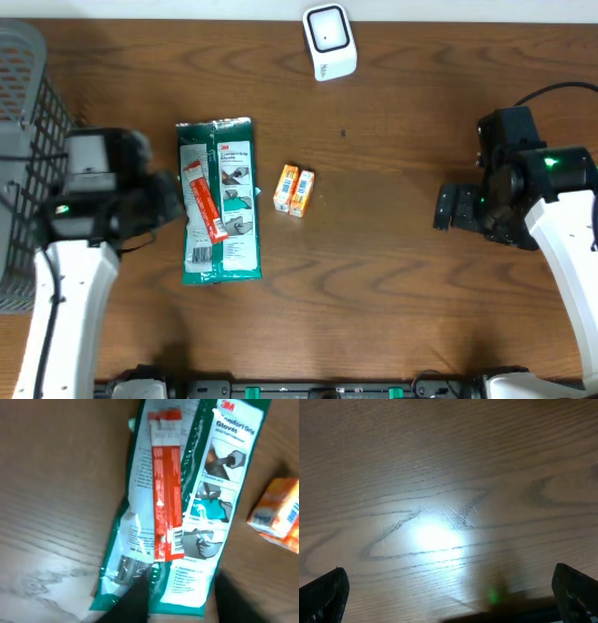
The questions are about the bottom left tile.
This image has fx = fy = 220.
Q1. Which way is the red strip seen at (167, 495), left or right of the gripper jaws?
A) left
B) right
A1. A

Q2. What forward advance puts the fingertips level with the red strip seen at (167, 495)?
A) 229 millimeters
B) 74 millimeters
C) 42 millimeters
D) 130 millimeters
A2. D

